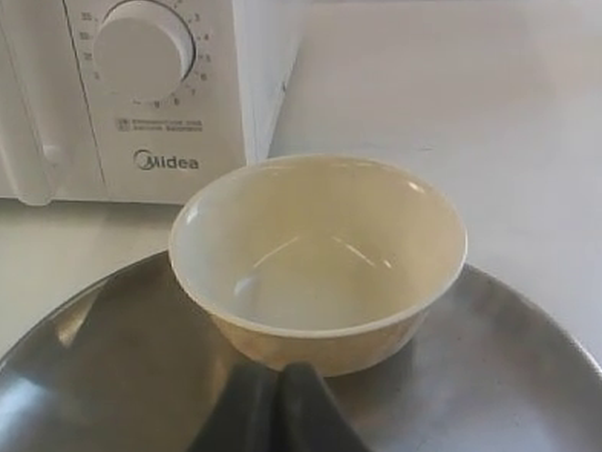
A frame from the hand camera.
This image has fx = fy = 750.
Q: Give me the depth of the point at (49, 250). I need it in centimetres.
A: 39.6
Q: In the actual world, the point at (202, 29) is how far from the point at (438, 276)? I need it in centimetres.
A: 14.8
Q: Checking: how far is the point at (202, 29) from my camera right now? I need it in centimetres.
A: 33.3
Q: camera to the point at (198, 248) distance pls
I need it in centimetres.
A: 33.1
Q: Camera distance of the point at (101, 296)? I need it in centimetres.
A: 34.9
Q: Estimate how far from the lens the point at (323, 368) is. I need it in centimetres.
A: 28.9
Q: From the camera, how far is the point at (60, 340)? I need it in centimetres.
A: 32.6
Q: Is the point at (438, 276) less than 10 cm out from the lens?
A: no
